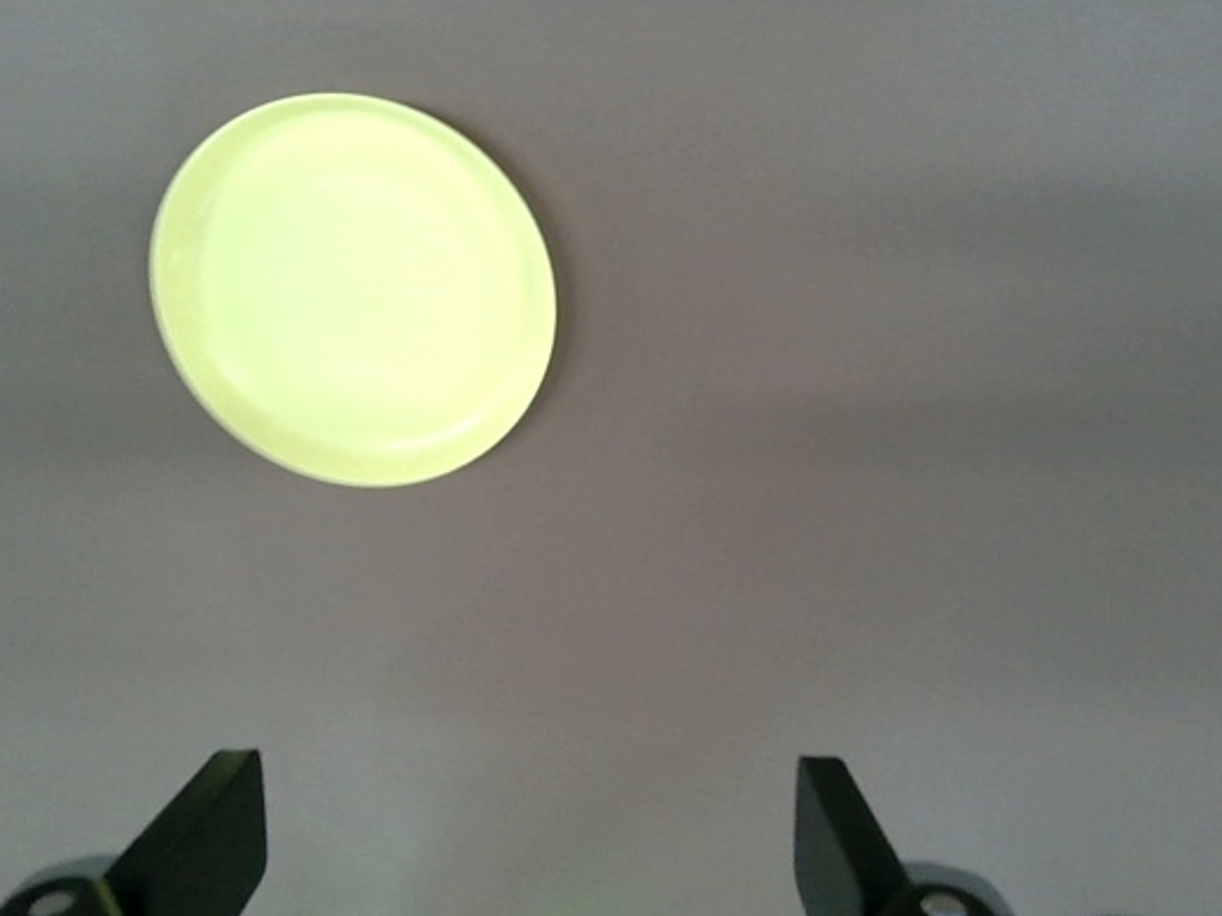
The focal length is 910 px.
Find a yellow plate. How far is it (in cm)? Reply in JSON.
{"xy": [356, 300], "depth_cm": 43.3}
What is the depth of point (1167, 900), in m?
0.608
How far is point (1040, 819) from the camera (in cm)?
57.8
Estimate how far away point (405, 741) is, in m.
0.555
